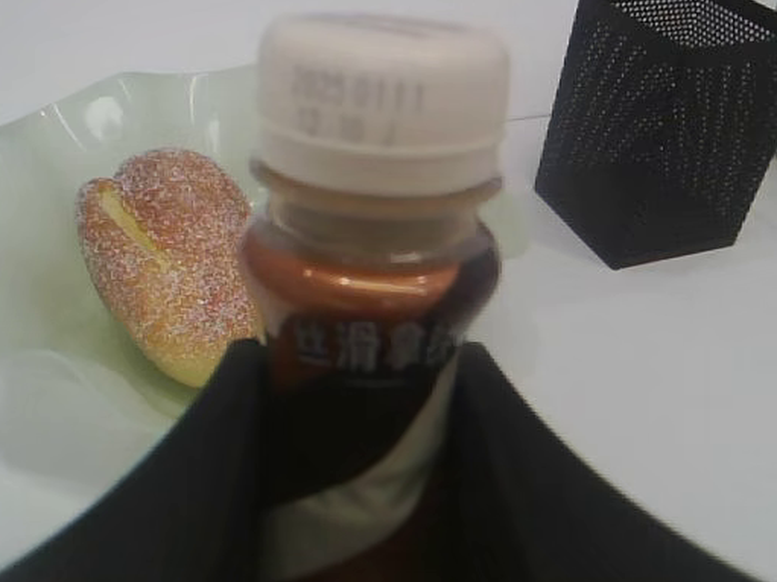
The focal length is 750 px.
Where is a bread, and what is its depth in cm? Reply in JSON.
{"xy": [161, 225], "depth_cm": 25.7}
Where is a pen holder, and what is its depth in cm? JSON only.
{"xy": [685, 73], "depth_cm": 28.9}
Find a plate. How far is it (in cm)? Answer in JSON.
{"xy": [12, 297], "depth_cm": 25.6}
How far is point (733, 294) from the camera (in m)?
0.334
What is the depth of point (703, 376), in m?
0.292
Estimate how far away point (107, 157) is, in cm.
33.6
